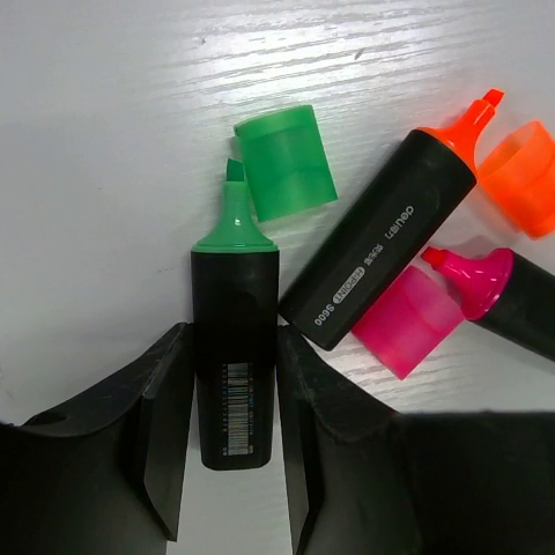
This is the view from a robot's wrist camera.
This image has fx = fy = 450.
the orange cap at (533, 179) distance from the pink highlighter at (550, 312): 0.045 metres
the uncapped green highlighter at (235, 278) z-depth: 0.133 metres
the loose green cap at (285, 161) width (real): 0.025 metres
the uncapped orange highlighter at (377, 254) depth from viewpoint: 0.140 metres
